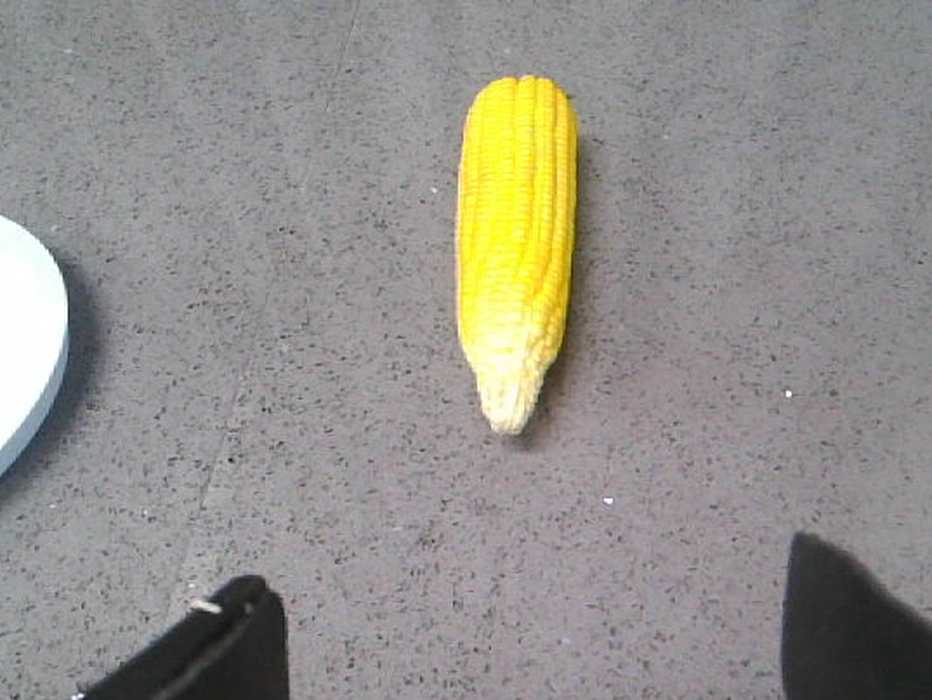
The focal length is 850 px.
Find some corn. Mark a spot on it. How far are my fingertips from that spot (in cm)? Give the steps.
Where the fingertips would meet: pixel (545, 631), depth ≈ 11.7 cm
Corn: pixel (518, 237), depth ≈ 33.0 cm
Forward = object depth − fingertip depth = 33.0 − 11.7 = 21.3 cm
Right of the fingertips ≈ -0.5 cm
Down from the fingertips ≈ -9.4 cm
Straight-line distance = √(forward² + right² + down²) = √(21.3² + (-0.5)² + (-9.4)²) = 23.3 cm
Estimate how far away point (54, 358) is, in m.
0.33
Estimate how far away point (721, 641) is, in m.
0.28
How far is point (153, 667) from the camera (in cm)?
8.8
